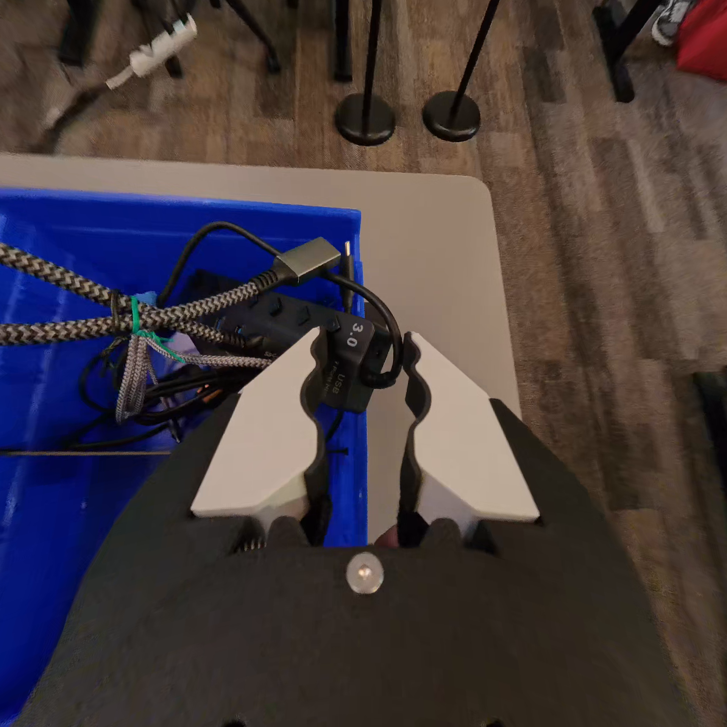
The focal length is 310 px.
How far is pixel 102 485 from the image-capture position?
22.9 centimetres

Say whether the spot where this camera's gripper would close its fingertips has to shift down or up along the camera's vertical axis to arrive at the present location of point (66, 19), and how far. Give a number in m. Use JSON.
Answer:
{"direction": "up", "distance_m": 1.372}

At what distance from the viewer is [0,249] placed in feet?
0.34

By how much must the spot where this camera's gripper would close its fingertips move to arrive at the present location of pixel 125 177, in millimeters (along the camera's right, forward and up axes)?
(-228, 140, 164)

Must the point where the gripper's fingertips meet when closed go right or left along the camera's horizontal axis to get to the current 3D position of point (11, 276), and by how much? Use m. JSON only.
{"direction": "left", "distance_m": 0.207}

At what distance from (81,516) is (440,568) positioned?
0.945 ft

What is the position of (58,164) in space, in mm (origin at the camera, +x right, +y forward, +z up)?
(-289, 289, 189)

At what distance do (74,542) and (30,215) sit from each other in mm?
217

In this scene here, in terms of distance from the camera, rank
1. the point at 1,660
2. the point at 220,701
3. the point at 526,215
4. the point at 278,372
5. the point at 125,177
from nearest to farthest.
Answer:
the point at 220,701, the point at 278,372, the point at 1,660, the point at 125,177, the point at 526,215

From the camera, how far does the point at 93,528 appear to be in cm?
22.3

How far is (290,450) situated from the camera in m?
0.07

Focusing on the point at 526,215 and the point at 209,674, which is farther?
the point at 526,215

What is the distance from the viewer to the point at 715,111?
4.691 feet

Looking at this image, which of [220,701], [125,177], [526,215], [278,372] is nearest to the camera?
[220,701]

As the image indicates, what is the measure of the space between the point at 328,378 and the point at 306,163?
131.4 cm

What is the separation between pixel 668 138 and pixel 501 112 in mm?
771

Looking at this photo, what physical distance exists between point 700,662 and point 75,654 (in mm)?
1601

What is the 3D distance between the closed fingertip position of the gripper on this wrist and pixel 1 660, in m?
0.27

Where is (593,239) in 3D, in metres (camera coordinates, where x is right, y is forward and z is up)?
(0.913, 1.210, 0.494)

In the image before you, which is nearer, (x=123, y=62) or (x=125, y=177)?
(x=125, y=177)

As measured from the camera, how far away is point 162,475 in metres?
0.07

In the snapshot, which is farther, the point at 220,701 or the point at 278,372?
the point at 278,372

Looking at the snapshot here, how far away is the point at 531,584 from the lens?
0.05 m

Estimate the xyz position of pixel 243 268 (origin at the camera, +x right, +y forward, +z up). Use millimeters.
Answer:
(-91, 232, 72)

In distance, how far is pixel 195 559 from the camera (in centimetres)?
5.5

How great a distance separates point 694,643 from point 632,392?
76.1cm

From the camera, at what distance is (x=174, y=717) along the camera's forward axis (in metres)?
0.04
